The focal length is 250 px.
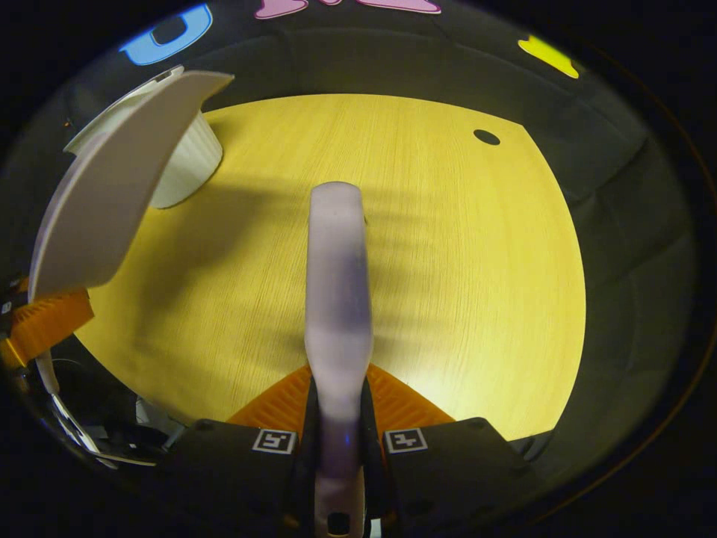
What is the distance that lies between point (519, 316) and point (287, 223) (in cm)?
28.3

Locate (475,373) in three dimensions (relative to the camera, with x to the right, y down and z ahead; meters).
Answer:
(0.120, 0.116, 0.197)

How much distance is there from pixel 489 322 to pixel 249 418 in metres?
0.23

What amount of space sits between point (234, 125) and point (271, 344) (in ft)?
1.43

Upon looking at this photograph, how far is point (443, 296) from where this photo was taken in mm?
227

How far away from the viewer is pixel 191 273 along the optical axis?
234 millimetres

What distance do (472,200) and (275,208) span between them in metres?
0.24

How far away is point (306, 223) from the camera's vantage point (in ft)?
0.83

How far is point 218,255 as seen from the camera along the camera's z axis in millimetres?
241

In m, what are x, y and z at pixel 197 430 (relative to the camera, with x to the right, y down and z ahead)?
(-0.059, 0.070, 0.055)

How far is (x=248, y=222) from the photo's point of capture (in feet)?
0.84

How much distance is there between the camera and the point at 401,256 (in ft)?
0.79

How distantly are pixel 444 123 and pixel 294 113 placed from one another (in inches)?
10.23

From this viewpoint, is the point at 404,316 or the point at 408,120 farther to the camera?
the point at 408,120

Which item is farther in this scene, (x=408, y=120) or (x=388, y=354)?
(x=408, y=120)

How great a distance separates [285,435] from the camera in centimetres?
6.5

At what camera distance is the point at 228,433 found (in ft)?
0.19

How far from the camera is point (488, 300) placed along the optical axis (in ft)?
0.72

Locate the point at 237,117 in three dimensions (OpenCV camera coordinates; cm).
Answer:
(-22.8, -34.8, 33.9)

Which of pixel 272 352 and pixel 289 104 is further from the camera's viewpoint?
pixel 289 104

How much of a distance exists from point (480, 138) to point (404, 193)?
0.21m
